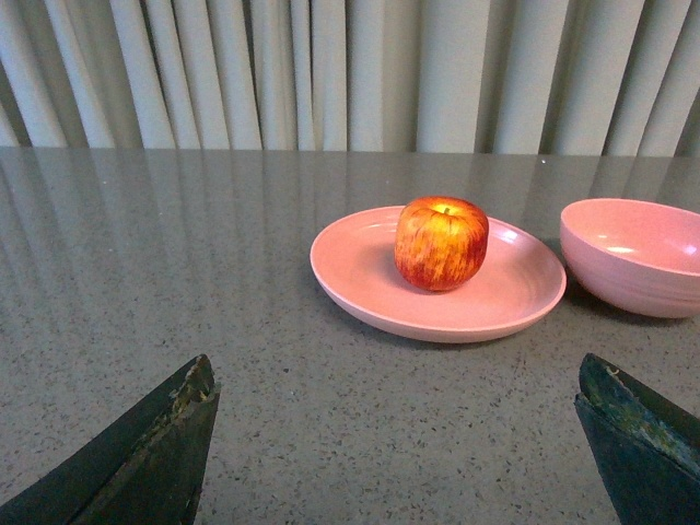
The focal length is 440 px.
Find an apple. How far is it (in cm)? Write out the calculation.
Location: (441, 244)
Opposite edges: (435, 291), (446, 197)
Size in pixels = √((446 - 435)² + (291 - 197)²) = 95 px
True size ≈ 7.0 cm
Distance = focal length · true size / size in pixels = 440 · 7.0 / 95 = 32.4 cm
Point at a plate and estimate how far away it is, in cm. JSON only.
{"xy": [503, 301], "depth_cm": 32.7}
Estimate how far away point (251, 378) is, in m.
0.26
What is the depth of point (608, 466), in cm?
8.8
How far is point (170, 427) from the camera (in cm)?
7.7
